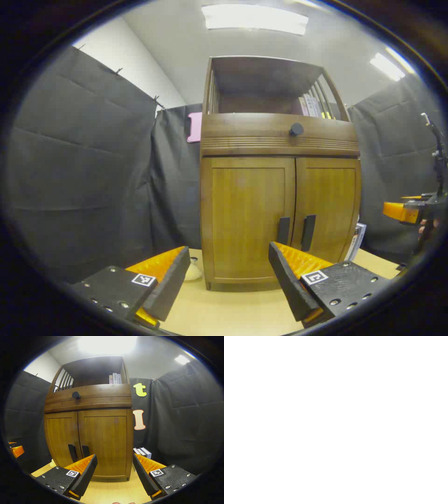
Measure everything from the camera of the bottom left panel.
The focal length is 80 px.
Estimate the distance between the camera and the cabinet @ x=89, y=434. Round it.
=> 15 inches or so.
Which is closer to where the photo was taken from, the point at x=147, y=455 or the point at x=134, y=382?
=> Looks like the point at x=147, y=455.
How much more remote from the camera is the point at x=167, y=406 than the point at x=98, y=451? Round it.
=> Close to 12 inches.
